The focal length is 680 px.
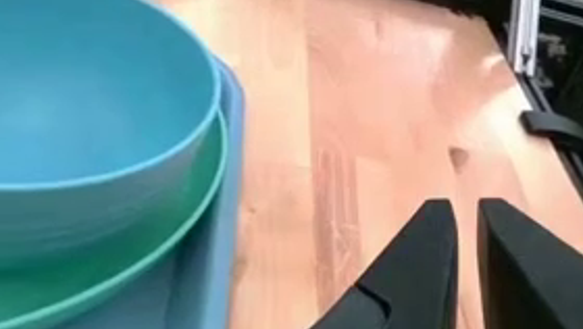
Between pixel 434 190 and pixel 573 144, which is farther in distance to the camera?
pixel 573 144

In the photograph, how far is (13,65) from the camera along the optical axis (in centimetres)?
33.6

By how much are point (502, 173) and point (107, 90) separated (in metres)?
0.260

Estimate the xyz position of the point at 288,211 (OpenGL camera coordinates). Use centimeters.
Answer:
(0.0, -2.5, -37.2)

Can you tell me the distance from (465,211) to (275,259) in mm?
133

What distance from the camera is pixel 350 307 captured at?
2.79 inches

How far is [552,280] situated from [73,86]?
0.305 meters

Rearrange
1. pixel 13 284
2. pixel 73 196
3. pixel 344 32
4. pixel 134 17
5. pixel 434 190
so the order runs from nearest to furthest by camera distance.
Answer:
1. pixel 73 196
2. pixel 13 284
3. pixel 134 17
4. pixel 434 190
5. pixel 344 32

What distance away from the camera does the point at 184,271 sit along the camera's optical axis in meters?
0.310

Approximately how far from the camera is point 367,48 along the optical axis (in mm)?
553

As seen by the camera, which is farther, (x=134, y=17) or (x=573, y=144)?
(x=573, y=144)

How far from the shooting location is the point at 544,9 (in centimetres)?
68.8

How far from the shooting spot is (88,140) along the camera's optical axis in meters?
0.333

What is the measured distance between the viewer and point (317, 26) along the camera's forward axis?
0.563m

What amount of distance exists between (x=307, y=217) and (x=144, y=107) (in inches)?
4.03

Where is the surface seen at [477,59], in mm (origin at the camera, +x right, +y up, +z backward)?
(171, 96, -595)

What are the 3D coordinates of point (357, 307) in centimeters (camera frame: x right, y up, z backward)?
(0.7, -1.5, -7.1)

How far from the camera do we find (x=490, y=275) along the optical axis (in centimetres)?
9.2

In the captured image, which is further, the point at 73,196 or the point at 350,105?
the point at 350,105

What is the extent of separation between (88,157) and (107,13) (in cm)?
7.1

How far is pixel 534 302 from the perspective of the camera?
73 mm

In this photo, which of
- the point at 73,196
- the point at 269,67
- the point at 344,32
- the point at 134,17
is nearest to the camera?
the point at 73,196

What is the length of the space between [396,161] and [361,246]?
0.298ft
